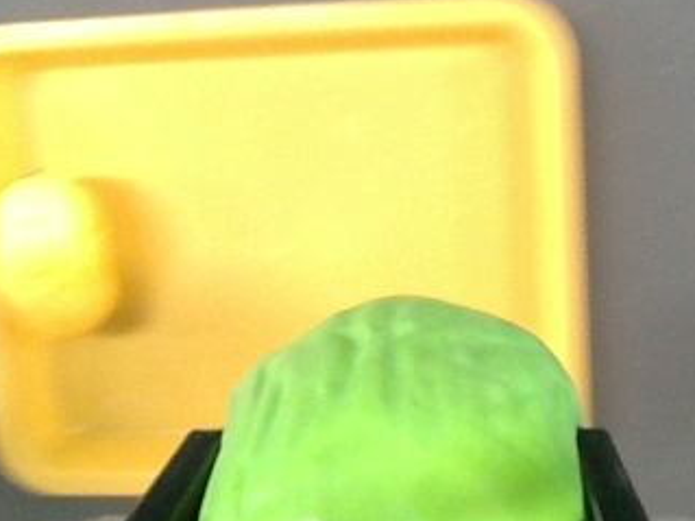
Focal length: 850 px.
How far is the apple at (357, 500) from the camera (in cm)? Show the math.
True size ≈ 5.9 cm
Opposite edges: (203, 500), (584, 500)
Apparent size = 584 − 203 = 381 px
Depth = focal length × true size ÷ apparent size = 850 × 5.9 ÷ 381 = 13.2 cm
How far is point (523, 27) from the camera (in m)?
0.414
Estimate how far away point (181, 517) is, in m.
0.132
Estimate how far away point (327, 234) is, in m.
0.463
